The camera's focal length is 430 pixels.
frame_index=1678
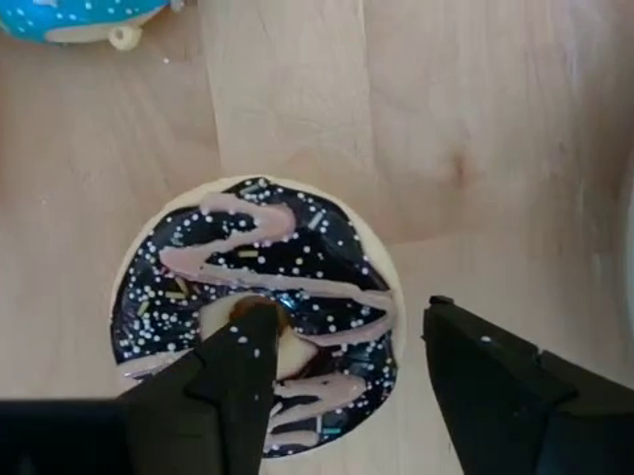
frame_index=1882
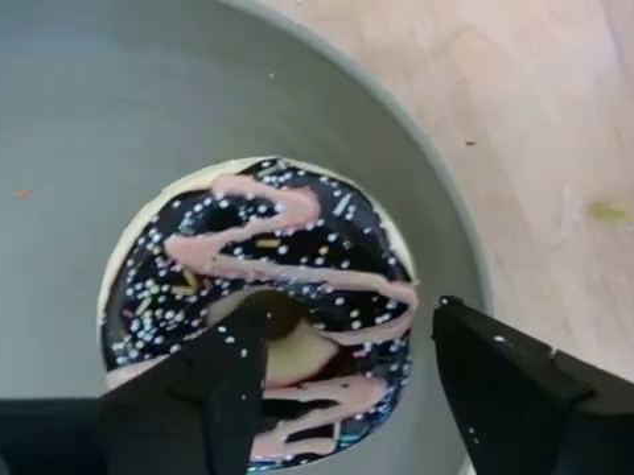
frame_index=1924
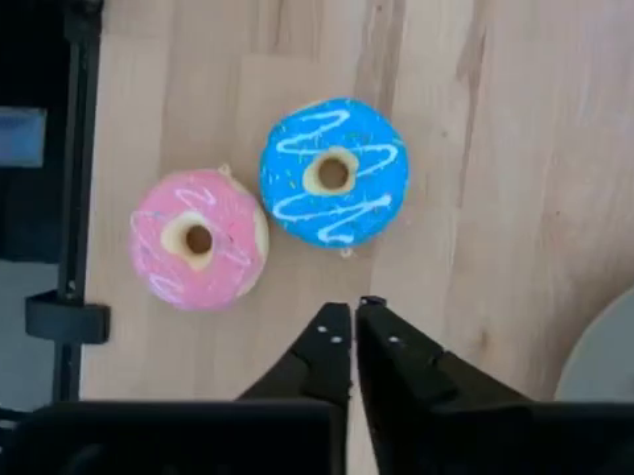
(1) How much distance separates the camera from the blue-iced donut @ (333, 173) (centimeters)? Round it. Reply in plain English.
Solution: Somewhere near 24 cm.
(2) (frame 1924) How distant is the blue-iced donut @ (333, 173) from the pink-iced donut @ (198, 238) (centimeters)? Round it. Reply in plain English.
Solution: The distance is about 9 cm.
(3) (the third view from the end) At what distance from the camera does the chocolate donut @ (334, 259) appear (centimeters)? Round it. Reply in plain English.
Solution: Around 11 cm.
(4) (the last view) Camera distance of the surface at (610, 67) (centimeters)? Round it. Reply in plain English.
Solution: 24 cm or so.
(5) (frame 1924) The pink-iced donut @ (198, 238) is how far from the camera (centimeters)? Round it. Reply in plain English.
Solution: Estimated at 26 cm.
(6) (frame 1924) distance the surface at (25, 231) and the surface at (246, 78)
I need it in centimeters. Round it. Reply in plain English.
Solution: About 41 cm, straight-line.
